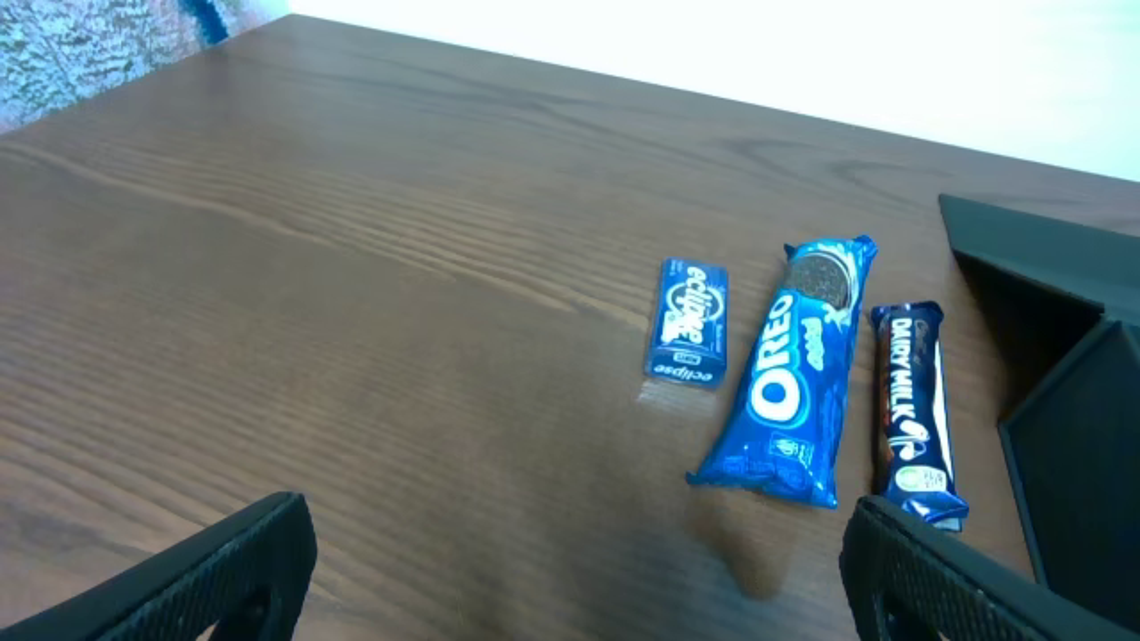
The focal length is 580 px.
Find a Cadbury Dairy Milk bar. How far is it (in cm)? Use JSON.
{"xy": [916, 454], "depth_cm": 24.9}
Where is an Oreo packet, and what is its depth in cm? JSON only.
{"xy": [773, 453], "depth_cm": 23.4}
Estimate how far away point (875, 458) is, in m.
0.274
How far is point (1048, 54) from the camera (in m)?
0.491
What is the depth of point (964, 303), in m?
0.367
